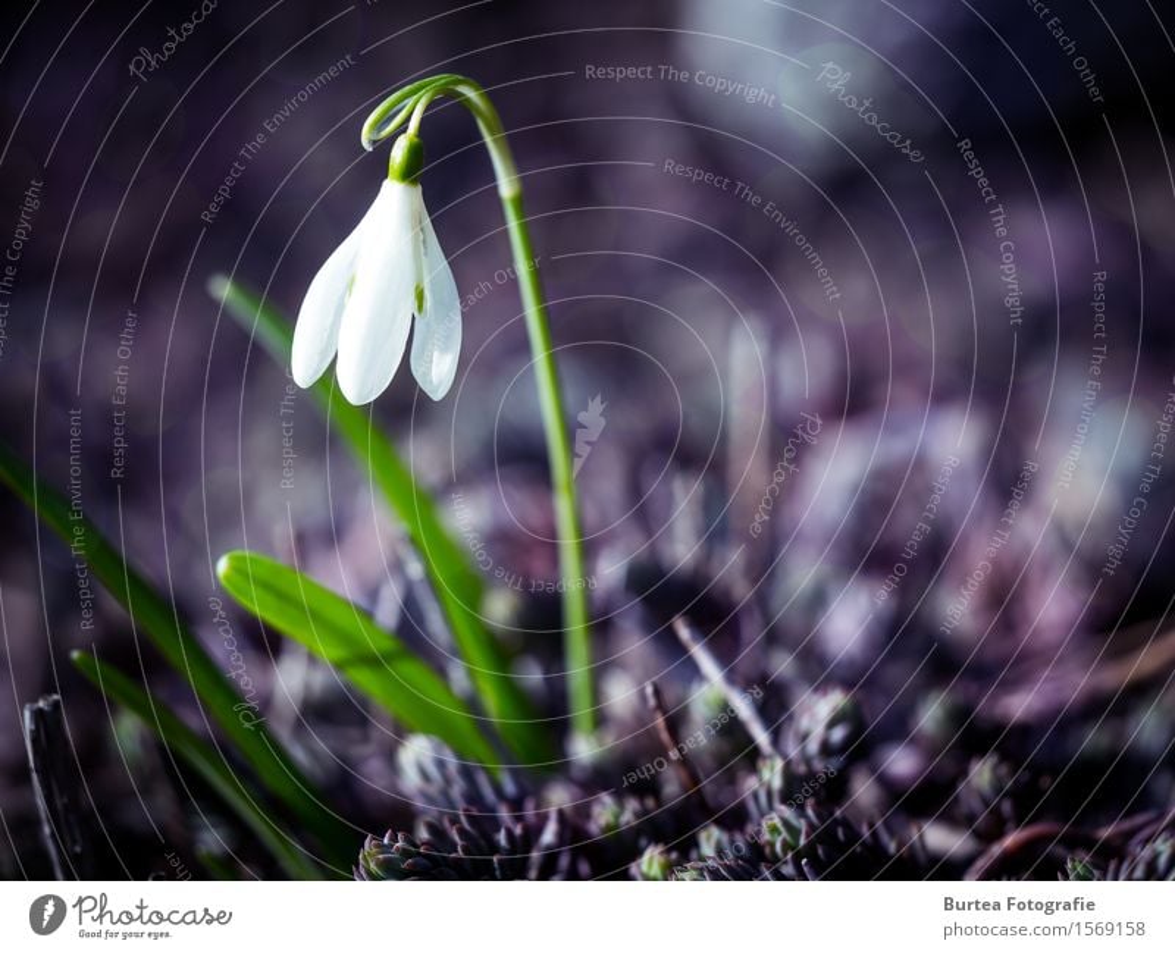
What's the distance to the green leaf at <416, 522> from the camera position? 19.6 centimetres.
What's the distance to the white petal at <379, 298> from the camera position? 16.8 centimetres.
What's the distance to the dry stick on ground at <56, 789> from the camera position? 17.6 centimetres.
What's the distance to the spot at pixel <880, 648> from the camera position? 20.7 centimetres.
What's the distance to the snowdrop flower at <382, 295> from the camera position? 16.8 centimetres.
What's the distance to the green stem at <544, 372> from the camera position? 18.5 centimetres.
